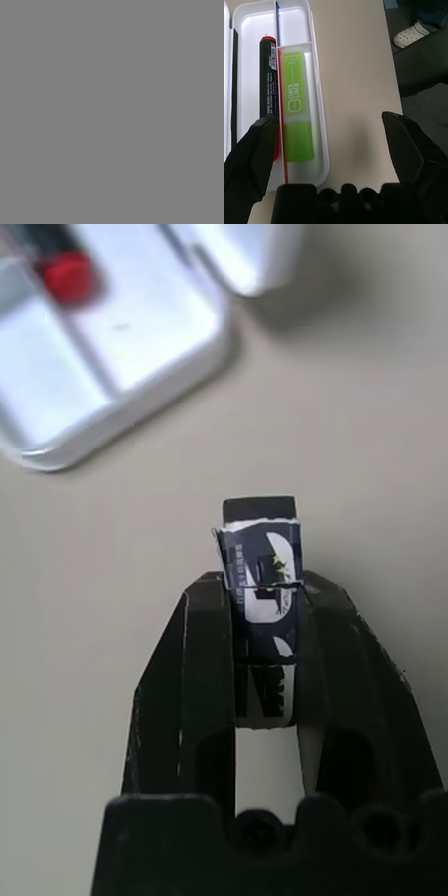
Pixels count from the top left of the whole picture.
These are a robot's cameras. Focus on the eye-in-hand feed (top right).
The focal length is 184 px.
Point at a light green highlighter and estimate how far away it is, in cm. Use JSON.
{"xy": [297, 109], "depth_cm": 16.6}
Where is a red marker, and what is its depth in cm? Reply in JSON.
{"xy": [269, 88], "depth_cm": 17.1}
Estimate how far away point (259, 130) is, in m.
0.10
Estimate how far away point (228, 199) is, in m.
0.07
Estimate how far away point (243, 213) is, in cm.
7.9
